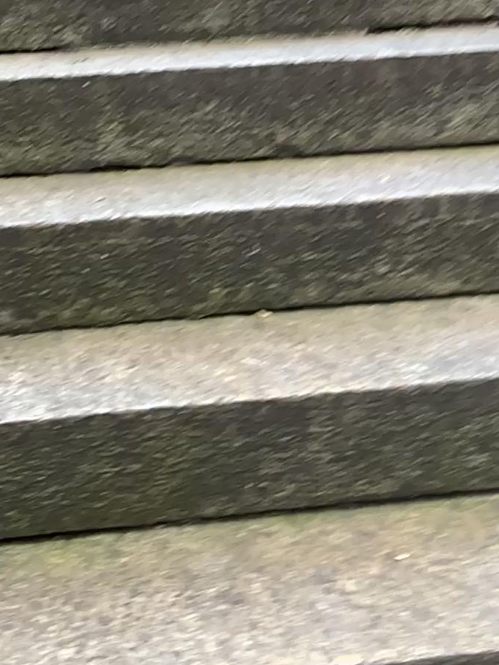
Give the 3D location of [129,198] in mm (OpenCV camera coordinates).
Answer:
(-178, -198, 1747)

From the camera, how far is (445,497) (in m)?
1.55

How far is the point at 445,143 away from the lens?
1986 mm

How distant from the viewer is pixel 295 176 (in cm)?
180

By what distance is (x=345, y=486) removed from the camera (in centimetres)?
152

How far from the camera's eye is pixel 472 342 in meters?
1.58

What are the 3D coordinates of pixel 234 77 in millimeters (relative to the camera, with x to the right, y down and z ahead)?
(-25, -428, 1966)

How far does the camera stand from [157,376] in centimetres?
152

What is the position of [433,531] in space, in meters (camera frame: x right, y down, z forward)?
(0.23, 0.24, 1.47)

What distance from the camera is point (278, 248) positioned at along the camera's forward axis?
5.70 ft

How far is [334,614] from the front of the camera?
1.31m

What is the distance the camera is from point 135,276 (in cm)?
172
